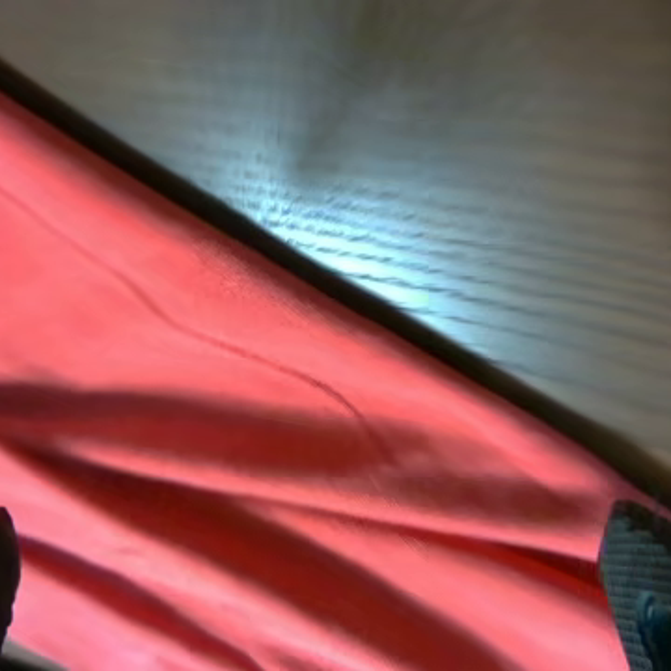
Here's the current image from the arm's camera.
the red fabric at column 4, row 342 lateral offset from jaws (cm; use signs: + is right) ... -9.1
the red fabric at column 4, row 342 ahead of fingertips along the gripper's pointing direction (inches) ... 3.6
